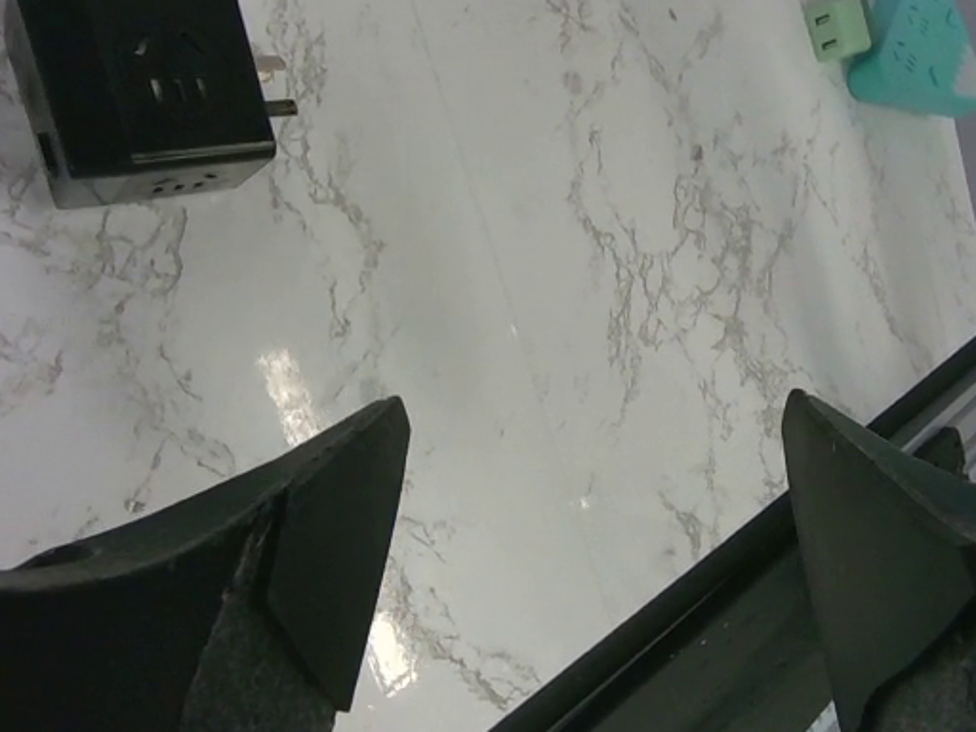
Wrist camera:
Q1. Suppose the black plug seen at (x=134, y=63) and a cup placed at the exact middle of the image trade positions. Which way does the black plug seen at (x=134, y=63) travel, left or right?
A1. right

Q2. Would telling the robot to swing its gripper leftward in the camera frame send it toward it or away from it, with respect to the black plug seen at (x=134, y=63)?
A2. toward it

